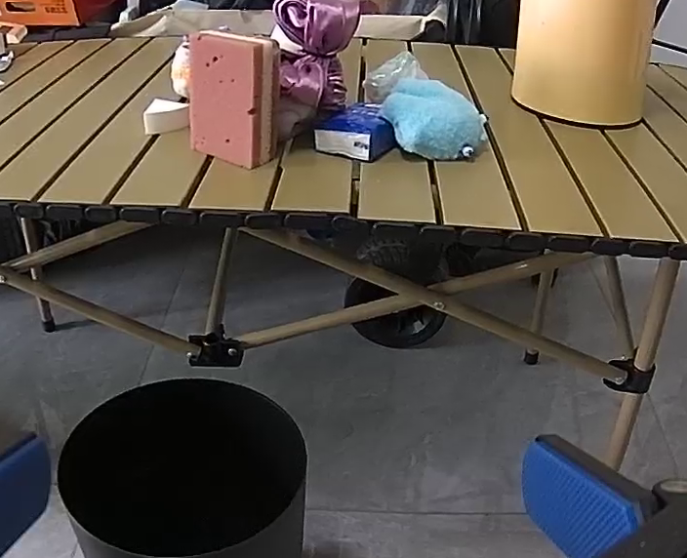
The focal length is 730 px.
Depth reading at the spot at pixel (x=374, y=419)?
Approximately 105.4 centimetres.
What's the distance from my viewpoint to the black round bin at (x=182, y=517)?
Approximately 76.7 centimetres.
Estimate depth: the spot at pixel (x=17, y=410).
Approximately 103.1 centimetres.
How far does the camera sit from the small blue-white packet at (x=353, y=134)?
Approximately 58.2 centimetres.
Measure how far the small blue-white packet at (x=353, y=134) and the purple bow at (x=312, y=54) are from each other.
Approximately 8.7 centimetres.
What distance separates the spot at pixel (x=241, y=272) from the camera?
Approximately 139.6 centimetres.
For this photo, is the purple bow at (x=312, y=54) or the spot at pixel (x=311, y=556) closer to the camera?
The purple bow at (x=312, y=54).
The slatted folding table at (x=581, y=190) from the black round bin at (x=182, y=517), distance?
Approximately 54.0 centimetres.
